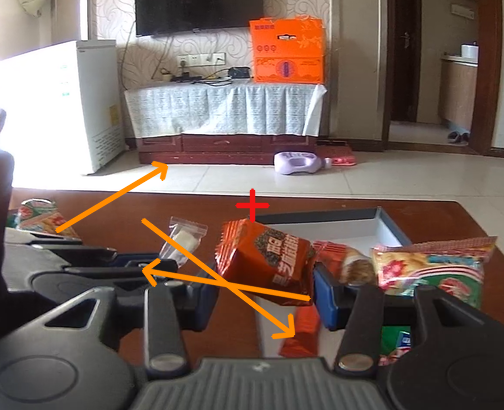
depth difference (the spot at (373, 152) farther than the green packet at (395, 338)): 2.0 m.
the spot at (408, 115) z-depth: 3.3 m.
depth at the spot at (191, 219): 0.5 m.
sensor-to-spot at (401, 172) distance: 1.8 m.
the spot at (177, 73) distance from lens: 2.2 m.
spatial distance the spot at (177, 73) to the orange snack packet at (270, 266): 2.4 m.
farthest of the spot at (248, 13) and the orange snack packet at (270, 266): The spot at (248, 13).
